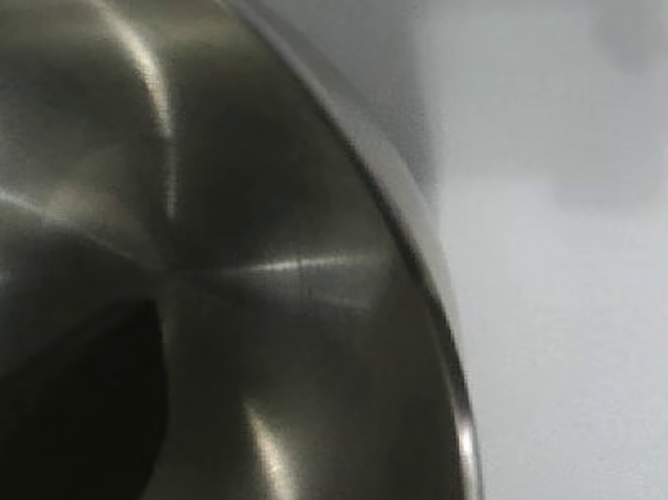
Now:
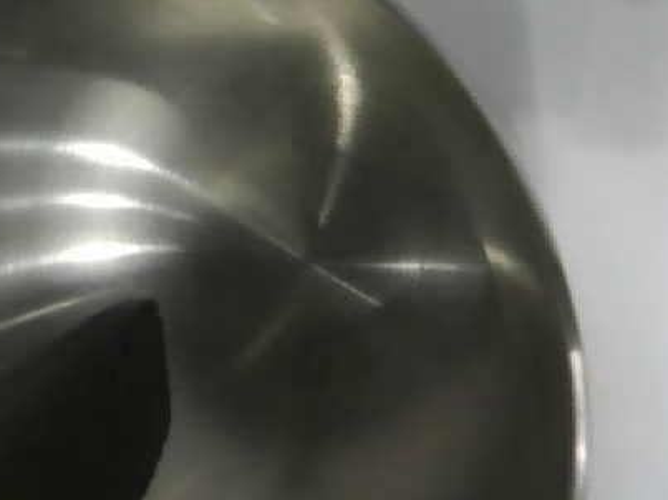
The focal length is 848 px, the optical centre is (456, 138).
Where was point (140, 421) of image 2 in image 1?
on the gripper
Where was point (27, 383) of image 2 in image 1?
on the gripper
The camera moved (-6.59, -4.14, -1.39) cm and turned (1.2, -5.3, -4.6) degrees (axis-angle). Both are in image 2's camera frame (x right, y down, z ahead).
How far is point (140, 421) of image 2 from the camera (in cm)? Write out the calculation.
Same point in image 1: it moves with the camera, so can't triangulate
Depth by eye ≈ 11.2 cm
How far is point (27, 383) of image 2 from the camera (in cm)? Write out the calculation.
Same point in image 1: it moves with the camera, so can't triangulate
Depth by eye ≈ 9.4 cm
